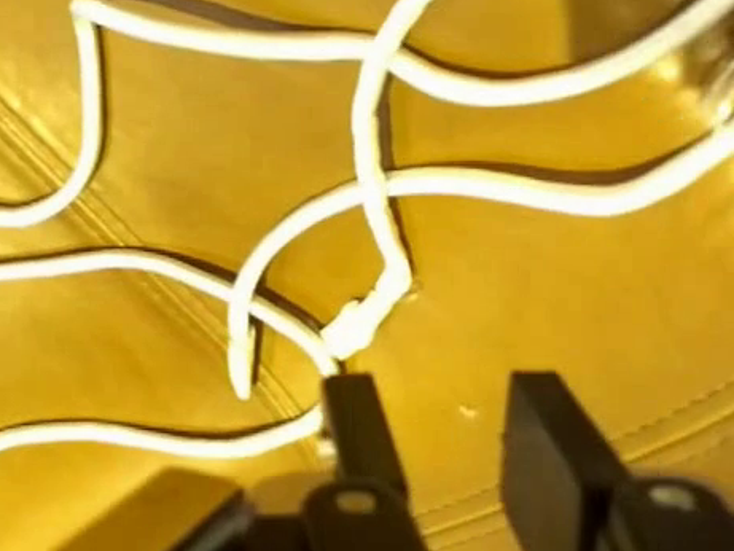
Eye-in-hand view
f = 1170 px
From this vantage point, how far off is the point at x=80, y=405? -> 17.3 inches
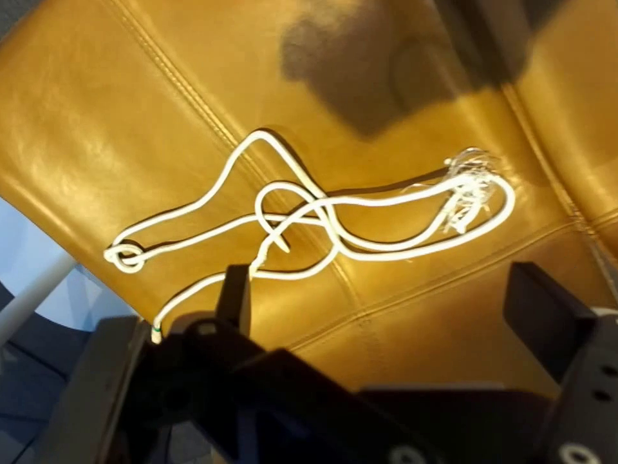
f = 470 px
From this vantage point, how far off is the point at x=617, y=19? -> 13.3 inches
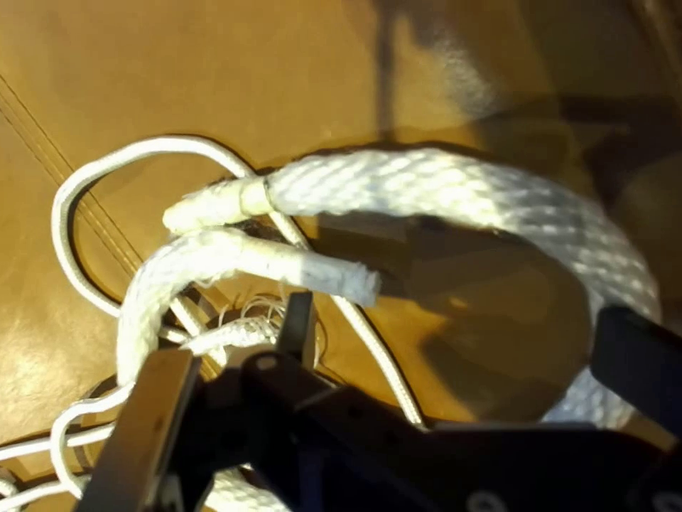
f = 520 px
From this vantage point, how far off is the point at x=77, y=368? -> 10.9 inches
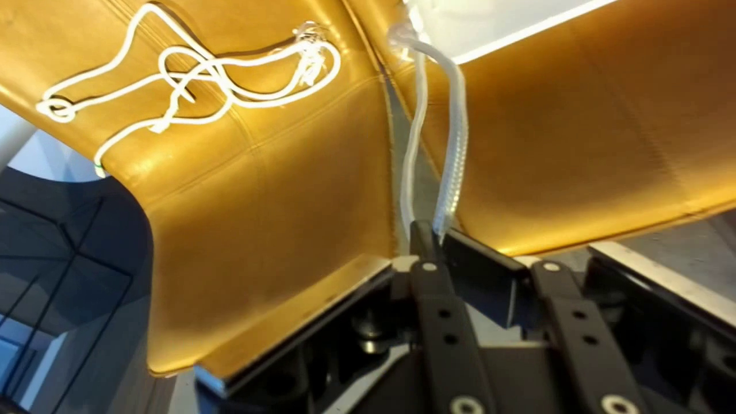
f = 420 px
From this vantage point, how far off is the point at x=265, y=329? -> 3.8 inches
